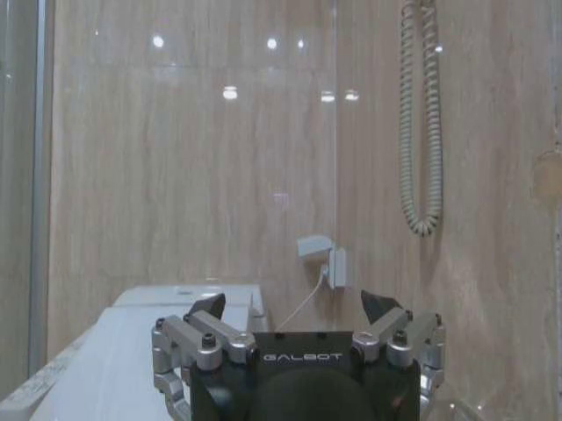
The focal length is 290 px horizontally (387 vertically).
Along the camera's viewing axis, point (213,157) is 103.7 cm out.
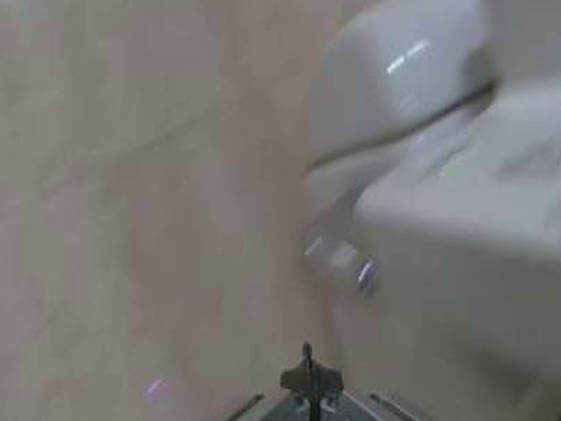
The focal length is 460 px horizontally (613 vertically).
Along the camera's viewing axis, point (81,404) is 34.8 cm out.
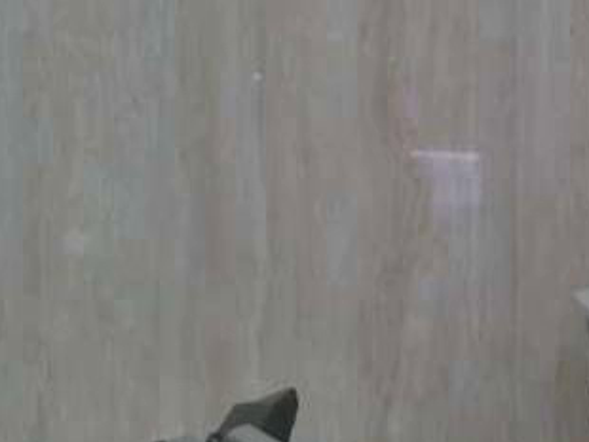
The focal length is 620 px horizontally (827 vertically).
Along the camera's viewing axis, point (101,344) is 55.5 cm out.
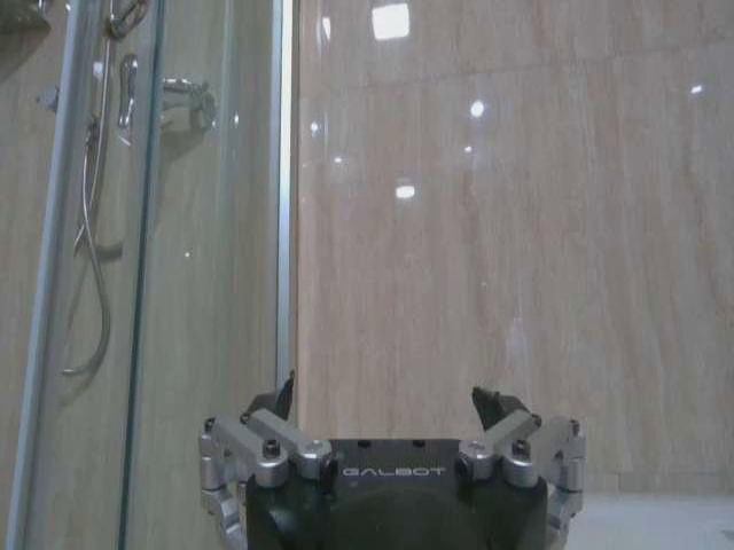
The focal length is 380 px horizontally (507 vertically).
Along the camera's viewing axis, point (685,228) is 68.3 cm out.
